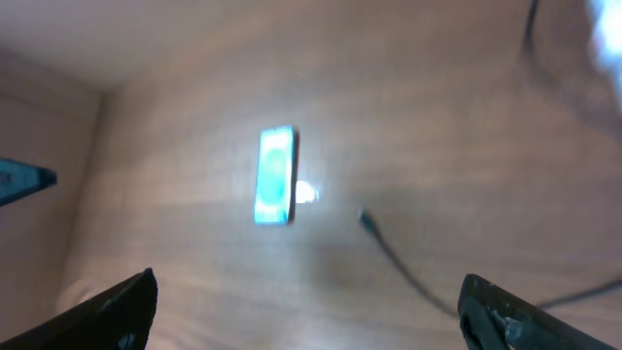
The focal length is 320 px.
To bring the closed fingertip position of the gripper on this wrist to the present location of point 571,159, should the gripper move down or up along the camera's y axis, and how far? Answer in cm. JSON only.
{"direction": "up", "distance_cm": 4.8}

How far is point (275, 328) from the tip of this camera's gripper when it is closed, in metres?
0.385

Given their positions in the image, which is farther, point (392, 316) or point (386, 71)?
point (386, 71)

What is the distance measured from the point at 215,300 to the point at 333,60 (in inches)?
16.58

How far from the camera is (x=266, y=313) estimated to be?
0.446m

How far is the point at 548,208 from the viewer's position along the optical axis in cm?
29.4

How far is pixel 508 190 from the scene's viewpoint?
12.39 inches

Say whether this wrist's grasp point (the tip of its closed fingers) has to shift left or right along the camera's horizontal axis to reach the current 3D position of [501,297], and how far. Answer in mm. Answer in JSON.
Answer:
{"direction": "right", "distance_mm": 47}

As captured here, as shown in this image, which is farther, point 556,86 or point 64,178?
point 64,178

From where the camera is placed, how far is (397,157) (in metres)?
0.387

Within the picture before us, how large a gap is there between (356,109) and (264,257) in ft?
0.826

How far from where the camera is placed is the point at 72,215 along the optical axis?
881 mm

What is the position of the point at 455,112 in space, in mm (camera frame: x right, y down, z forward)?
(168, -70, 359)

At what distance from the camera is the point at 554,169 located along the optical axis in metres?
0.298

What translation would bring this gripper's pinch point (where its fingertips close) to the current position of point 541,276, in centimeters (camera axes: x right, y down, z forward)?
(21.5, 5.9, 19.2)

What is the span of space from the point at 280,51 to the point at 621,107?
0.446m

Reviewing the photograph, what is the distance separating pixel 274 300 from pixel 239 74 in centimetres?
40.2

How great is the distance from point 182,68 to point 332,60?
405mm

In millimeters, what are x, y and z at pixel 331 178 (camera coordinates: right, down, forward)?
(33, 6, 432)

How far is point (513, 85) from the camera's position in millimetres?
332

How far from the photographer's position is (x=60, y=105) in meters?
0.904

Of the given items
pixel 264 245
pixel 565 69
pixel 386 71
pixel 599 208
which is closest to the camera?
pixel 599 208

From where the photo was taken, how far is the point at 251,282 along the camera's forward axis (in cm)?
47.4

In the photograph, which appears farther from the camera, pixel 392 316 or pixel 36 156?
pixel 36 156

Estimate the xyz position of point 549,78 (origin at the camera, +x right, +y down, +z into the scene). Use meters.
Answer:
(0.244, -0.097, 0.315)

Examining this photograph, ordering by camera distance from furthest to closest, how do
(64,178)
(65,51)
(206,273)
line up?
(64,178) → (65,51) → (206,273)

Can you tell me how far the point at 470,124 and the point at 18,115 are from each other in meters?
1.070
